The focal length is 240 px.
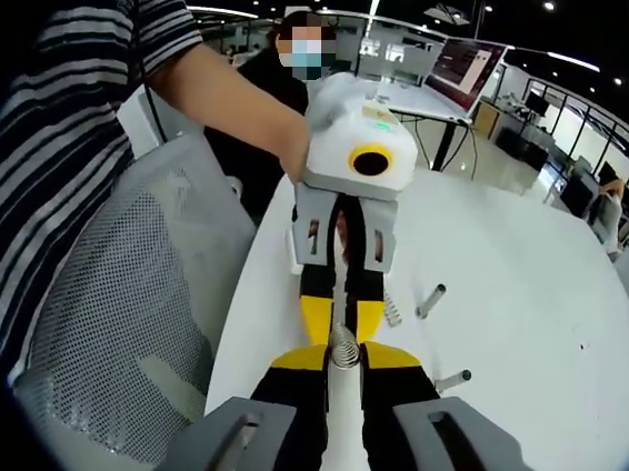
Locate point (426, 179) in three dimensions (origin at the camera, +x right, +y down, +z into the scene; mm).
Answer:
(260, -135, 499)

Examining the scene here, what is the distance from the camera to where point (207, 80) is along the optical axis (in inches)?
8.02

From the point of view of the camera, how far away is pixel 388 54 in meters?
3.664

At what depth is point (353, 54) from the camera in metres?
3.868

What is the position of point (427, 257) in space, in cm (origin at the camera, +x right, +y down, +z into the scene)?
(16.9, 3.2, 32.6)

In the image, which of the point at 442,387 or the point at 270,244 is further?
the point at 270,244

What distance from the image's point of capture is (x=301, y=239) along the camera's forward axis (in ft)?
0.540

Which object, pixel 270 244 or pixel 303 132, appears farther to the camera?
pixel 270 244

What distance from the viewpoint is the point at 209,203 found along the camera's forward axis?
0.274 metres

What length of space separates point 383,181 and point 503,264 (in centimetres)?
33.9

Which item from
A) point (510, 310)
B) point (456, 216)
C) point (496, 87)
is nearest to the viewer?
point (510, 310)

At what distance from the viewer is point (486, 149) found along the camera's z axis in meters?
3.221

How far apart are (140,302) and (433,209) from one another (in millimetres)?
482

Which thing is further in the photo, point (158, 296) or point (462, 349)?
point (462, 349)

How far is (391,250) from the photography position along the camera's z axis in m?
0.173

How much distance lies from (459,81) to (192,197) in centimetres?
69.8

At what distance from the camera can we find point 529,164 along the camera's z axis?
10.142 feet

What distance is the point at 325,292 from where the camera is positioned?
0.155 m

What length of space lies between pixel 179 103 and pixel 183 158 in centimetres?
7.5

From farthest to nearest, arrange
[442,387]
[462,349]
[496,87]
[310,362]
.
[496,87]
[462,349]
[442,387]
[310,362]

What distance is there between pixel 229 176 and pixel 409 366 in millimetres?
844

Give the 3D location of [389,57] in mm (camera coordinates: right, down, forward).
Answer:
(1443, -3749, 3690)

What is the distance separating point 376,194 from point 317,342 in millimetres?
115
